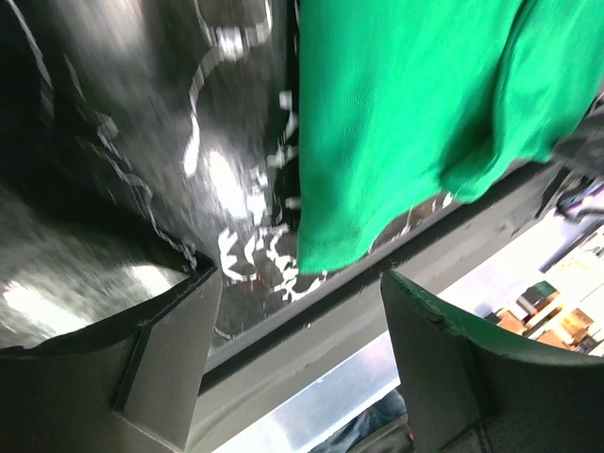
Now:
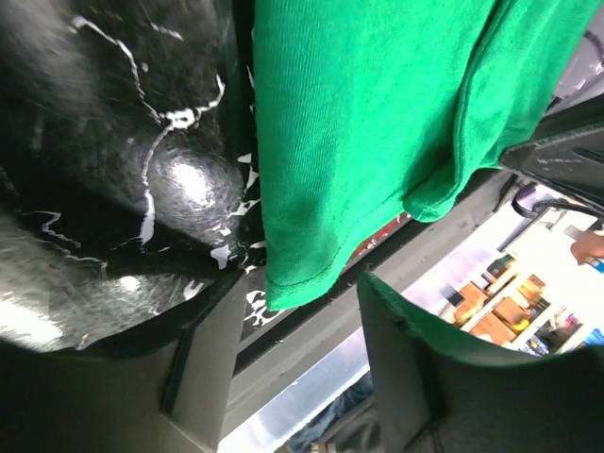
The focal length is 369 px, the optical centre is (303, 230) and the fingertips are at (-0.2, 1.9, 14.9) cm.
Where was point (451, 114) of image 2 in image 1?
[491, 85]
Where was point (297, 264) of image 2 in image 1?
[330, 218]
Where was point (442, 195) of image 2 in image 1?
[480, 169]
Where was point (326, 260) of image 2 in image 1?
[358, 223]
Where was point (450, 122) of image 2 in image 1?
[490, 93]
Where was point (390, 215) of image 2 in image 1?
[426, 193]
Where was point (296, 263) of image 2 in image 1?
[329, 215]
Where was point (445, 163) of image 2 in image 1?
[484, 141]
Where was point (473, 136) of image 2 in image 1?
[514, 109]
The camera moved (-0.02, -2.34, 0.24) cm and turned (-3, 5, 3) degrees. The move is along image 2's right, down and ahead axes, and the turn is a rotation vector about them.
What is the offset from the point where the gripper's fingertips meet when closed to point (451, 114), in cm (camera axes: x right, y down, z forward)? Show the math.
In image 1: (491, 85)
Lens distortion: small
With the camera's turn undone = (491, 85) rotated by (3, -5, -3) degrees = (448, 60)
Disparity in y = 60 - 114 = -54 px
Pixels from centre = 60 - 230 = -170 px
Depth = (focal length × move down - pixels from centre × move ahead) / disparity = (369 × (-2.34) - (-170) × 0.24) / (-54) = (-863.46 - (-40.8)) / (-54) = -822.66 / (-54) = 15.2 cm
Right of the camera = (x - centre x) × depth / focal length = (451 - 303) × 15.2 / 369 = 6.1 cm
Down from the camera = (y - centre y) × depth / focal length = (114 - 230) × 15.2 / 369 = -4.8 cm
From the fingertips = (right, down, depth) - fingertips = (6.1, -4.8, 15.2) - (-0.2, 1.9, 14.9) = (6.3, -6.7, 0.3) cm
Between the fingers? no
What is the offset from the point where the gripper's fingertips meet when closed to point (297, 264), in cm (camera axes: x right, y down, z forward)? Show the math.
In image 1: (330, 218)
Lens distortion: small
With the camera's turn undone = (330, 218) rotated by (3, -5, -3) degrees = (297, 198)
Disparity in y = 198 - 264 = -66 px
Pixels from centre = 198 - 230 = -32 px
Depth = (focal length × move down - pixels from centre × move ahead) / disparity = (369 × (-2.34) - (-32) × 0.24) / (-66) = (-863.46 - (-7.68)) / (-66) = -855.78 / (-66) = 13.0 cm
Right of the camera = (x - centre x) × depth / focal length = (297 - 303) × 13.0 / 369 = -0.2 cm
Down from the camera = (y - centre y) × depth / focal length = (264 - 230) × 13.0 / 369 = 1.2 cm
From the fingertips = (right, down, depth) - fingertips = (-0.2, 1.2, 13.0) - (-0.2, 1.9, 14.9) = (0.0, -0.7, -1.9) cm
Between the fingers? no
